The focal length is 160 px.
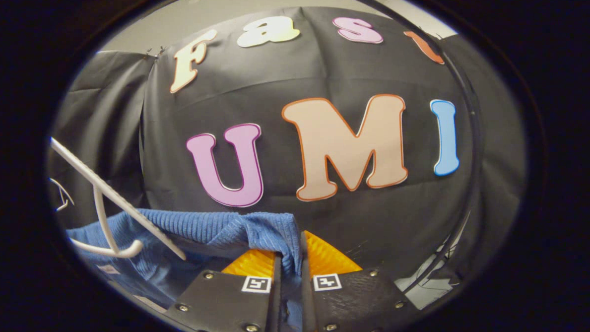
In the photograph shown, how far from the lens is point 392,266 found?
0.399 metres

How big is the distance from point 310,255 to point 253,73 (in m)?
0.508

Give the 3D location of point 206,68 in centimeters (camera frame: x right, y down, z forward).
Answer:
(-32.5, -41.5, 40.7)

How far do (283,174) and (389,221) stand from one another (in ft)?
1.175

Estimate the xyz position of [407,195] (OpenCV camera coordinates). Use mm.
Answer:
(342, 101, 382)

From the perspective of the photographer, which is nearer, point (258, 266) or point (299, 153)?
point (258, 266)

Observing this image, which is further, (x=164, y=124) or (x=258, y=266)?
(x=164, y=124)

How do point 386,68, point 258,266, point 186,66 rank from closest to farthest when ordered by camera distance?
point 258,266 → point 386,68 → point 186,66

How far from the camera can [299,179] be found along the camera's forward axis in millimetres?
398

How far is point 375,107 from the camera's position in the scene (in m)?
0.357

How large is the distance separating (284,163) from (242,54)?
45.6 cm

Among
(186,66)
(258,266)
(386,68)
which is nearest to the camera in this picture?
(258,266)

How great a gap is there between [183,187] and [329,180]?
475mm

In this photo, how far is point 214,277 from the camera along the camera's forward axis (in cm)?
5.5

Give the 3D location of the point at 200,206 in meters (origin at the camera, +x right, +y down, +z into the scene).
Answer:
(-0.312, 0.150, 0.438)

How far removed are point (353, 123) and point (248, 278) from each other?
0.403 metres

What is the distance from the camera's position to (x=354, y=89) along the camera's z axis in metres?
0.368

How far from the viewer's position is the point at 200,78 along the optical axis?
411 mm

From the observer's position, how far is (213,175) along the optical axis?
43.4cm

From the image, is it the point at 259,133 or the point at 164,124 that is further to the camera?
the point at 164,124

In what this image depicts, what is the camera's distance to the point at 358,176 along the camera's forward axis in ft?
1.264

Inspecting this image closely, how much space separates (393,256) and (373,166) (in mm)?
394

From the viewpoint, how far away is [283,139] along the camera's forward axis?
39.1cm
